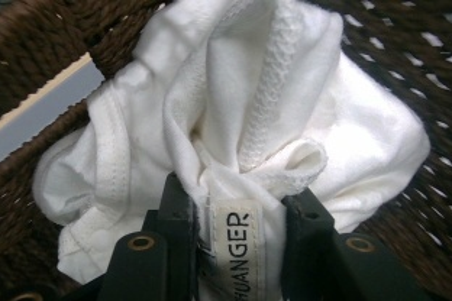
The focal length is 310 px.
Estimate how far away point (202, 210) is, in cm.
8.9
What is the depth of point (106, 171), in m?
0.107
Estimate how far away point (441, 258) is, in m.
0.165
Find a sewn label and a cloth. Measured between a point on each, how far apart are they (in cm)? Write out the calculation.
Sewn label: at (235, 214), depth ≈ 8.5 cm
Cloth: at (242, 107), depth ≈ 8.6 cm
Offset in the image plane ≈ 2.9 cm
Depth offset = 8.6 - 8.5 = 0.1 cm
Straight-line distance = √(offset in the image plane² + depth offset²) = √(2.9² + 0.1²) = 2.9 cm
